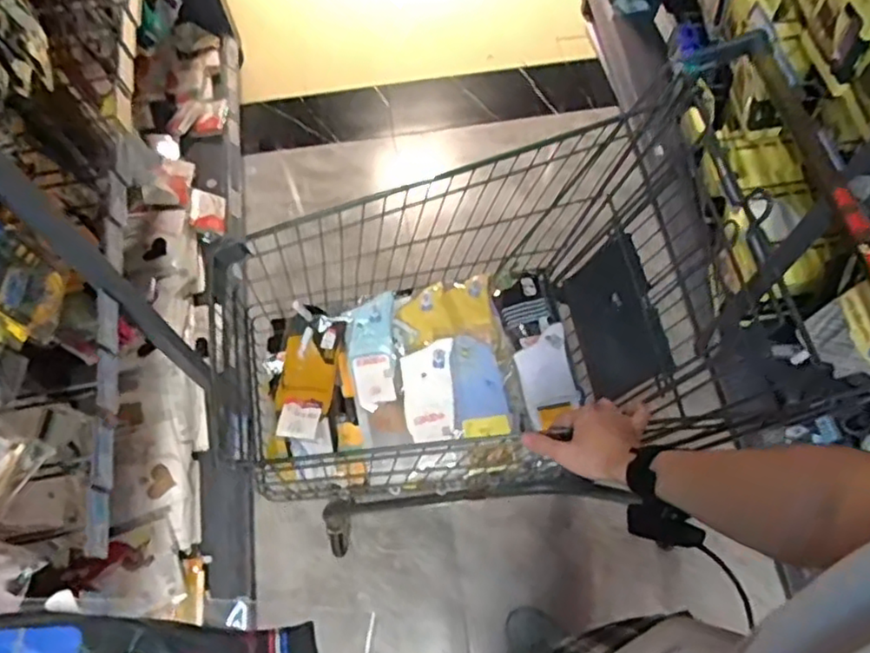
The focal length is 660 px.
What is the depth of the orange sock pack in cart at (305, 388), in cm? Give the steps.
Opposite edges: (312, 341), (290, 438)
Physical size ≈ 16.2 cm
Apparent size = √((312 - 290)² + (438 - 341)²) = 99 px
Distance = focal length × physical size / apparent size = 660 × 16.2 / 99 = 108.0 cm
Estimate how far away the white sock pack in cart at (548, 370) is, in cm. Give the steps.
Opposite edges: (560, 322), (538, 429)
Physical size ≈ 18.1 cm
Apparent size = √((560 - 538)² + (429 - 322)²) = 109 px
Distance = focal length × physical size / apparent size = 660 × 18.1 / 109 = 109.6 cm
